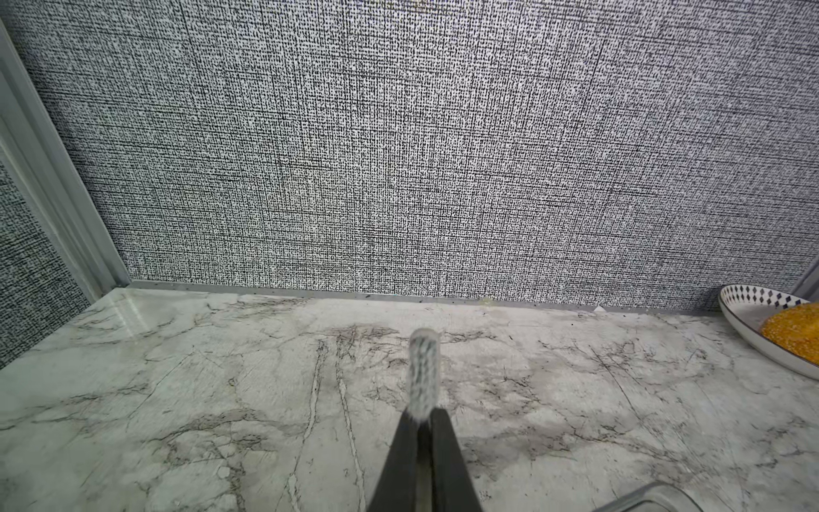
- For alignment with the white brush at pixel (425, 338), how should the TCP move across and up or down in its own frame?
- right: 0.2 cm, up: 2.9 cm
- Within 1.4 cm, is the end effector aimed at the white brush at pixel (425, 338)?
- no
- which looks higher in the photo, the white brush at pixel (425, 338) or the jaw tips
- the white brush at pixel (425, 338)
